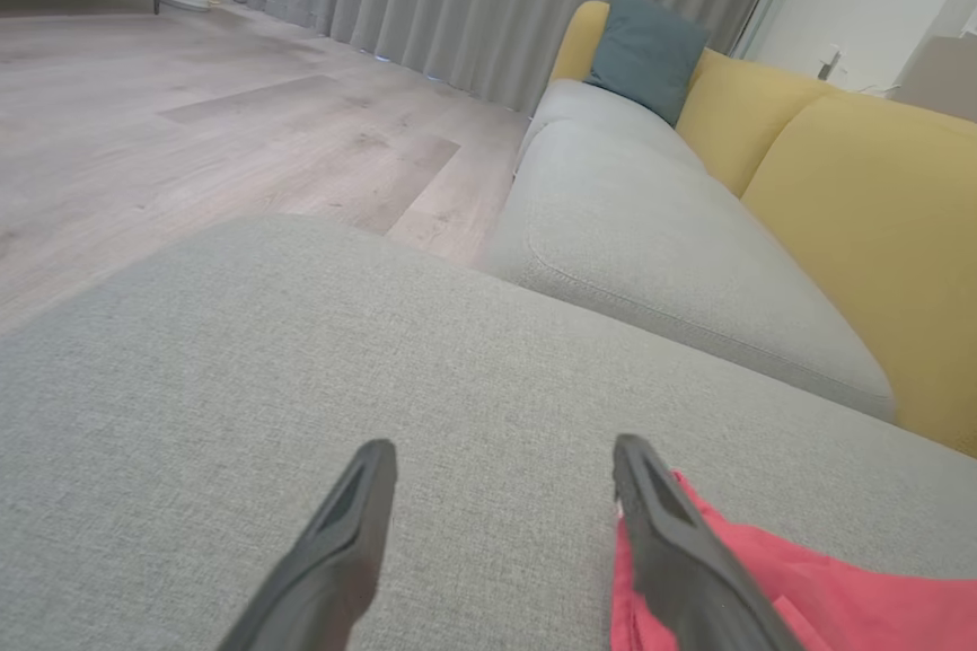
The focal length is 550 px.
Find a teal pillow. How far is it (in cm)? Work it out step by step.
Position in the image: (653, 42)
Edge pixels: (604, 34), (689, 77)
Apparent span = sqrt((689 - 604)**2 + (77 - 34)**2) = 95 px
Real span ~ 43.2 cm
Depth = focal length * real span / apparent span = 550 * 43.2 / 95 = 250.1 cm
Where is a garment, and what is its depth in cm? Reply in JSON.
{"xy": [914, 643], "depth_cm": 22.9}
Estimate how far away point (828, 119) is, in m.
1.252
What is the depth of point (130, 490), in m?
0.212
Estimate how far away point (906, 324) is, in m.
0.806
